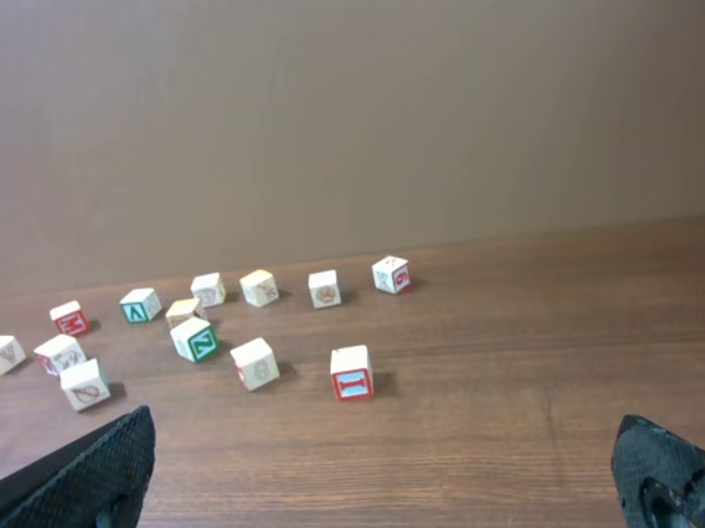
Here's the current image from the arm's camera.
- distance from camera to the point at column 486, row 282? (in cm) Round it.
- 51 cm
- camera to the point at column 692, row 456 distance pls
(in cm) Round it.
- 7 cm
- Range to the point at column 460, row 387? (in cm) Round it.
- 37 cm
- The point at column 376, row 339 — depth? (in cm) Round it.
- 45 cm
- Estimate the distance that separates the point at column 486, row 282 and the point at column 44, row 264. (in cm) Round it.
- 63 cm
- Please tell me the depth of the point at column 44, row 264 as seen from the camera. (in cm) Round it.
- 72 cm
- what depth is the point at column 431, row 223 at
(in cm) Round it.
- 62 cm
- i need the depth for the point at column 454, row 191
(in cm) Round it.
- 60 cm
